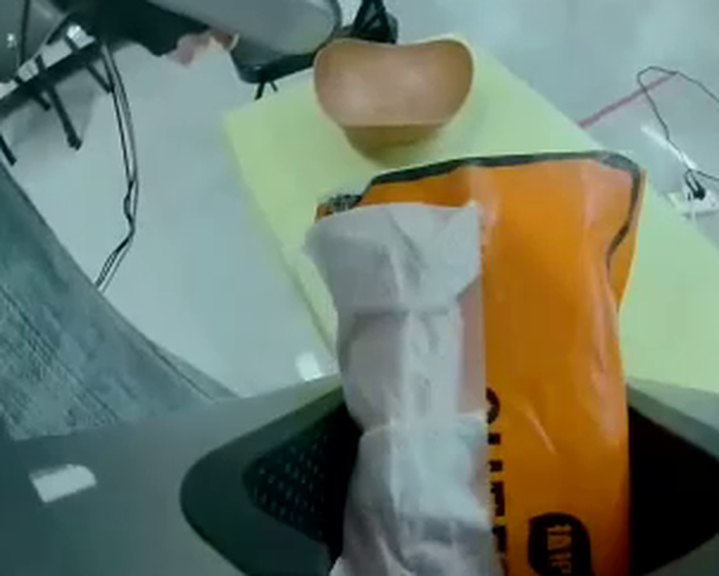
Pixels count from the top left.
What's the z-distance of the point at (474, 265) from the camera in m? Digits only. 0.08
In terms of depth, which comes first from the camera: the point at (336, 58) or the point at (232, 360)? point at (336, 58)
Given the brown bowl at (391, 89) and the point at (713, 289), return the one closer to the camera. point at (713, 289)
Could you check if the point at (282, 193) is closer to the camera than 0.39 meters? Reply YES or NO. NO
